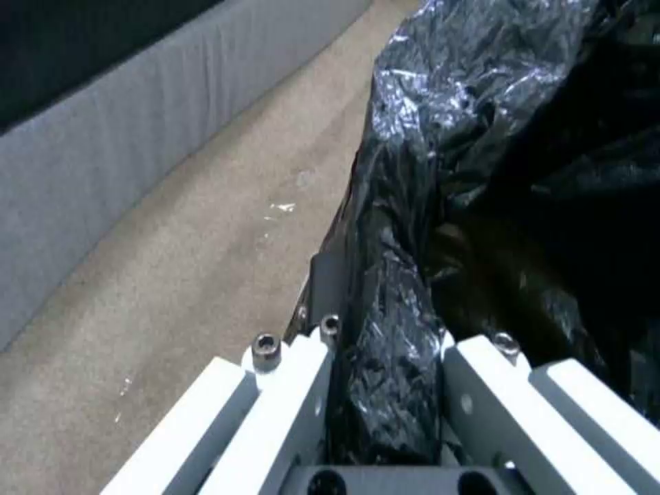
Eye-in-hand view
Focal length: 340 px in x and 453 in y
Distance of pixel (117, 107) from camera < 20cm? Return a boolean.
false
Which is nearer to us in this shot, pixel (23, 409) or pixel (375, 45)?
pixel (23, 409)
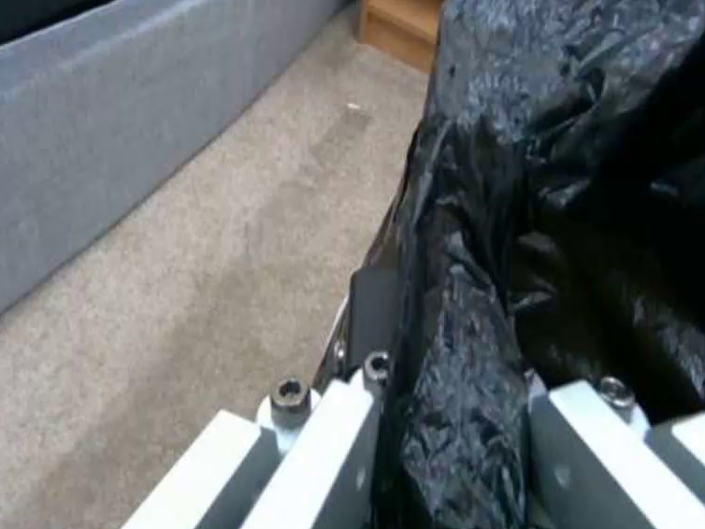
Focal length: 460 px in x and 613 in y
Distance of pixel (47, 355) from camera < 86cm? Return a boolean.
true
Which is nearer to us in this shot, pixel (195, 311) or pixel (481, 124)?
pixel (481, 124)
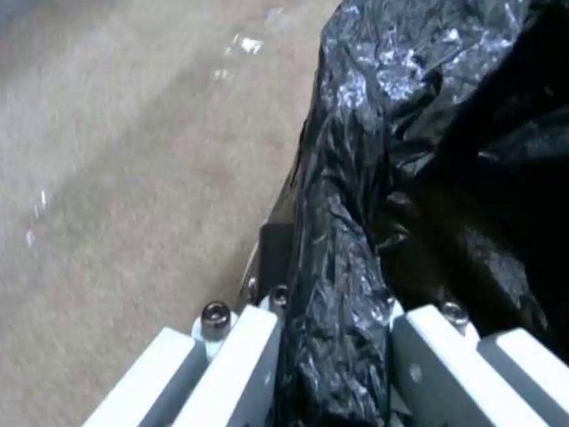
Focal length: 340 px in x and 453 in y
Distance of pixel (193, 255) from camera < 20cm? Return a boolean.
false
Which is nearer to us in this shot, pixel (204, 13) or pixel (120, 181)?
pixel (120, 181)
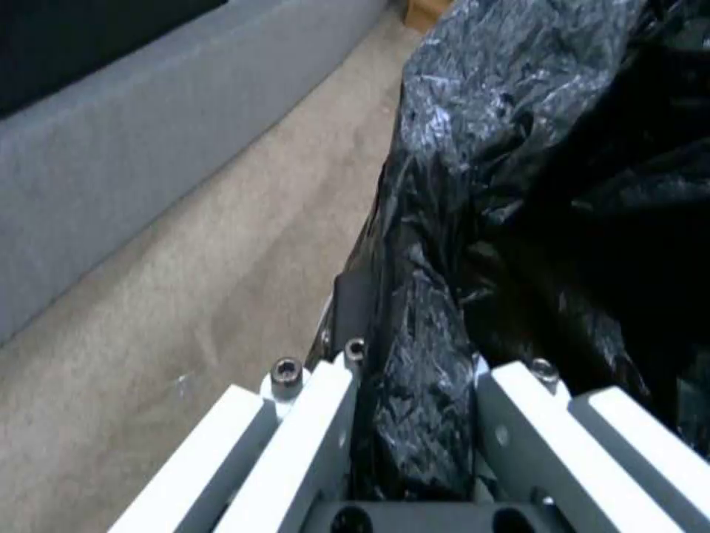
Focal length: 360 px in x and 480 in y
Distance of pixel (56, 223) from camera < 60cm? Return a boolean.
true
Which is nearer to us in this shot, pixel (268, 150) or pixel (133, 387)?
pixel (133, 387)
